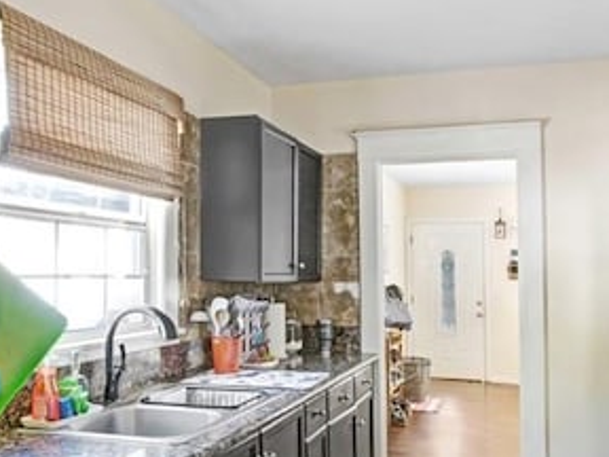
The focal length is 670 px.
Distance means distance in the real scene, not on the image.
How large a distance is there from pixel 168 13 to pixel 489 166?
15.3ft

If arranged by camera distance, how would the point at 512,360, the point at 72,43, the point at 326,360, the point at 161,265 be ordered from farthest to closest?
the point at 512,360, the point at 326,360, the point at 161,265, the point at 72,43

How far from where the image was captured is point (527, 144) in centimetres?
373

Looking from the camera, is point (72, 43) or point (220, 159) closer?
point (72, 43)

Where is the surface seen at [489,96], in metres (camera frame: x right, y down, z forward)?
(1.06, -0.75, 3.84)

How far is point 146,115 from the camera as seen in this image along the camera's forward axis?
2.78 meters

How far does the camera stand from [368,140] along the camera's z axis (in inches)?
159

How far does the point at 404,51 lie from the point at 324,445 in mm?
2041

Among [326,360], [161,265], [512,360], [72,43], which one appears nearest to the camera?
[72,43]

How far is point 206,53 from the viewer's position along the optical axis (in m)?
3.34

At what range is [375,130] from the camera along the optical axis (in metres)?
4.02

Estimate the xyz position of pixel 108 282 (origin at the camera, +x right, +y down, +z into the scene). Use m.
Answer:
(-0.80, 0.22, 2.72)

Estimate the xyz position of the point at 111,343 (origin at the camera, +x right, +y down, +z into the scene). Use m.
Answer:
(-0.69, 0.42, 2.38)

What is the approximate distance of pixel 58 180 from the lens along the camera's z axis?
2.42 m

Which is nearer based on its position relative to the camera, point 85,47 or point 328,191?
point 85,47

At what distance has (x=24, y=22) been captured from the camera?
2.09 metres

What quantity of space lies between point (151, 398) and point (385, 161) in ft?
6.96

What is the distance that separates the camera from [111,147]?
8.26 ft

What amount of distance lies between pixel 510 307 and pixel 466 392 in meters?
1.28

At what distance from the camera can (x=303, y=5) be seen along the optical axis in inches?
114

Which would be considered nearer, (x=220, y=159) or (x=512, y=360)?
(x=220, y=159)

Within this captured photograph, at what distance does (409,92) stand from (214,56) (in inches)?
47.8

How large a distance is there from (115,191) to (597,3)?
218 cm
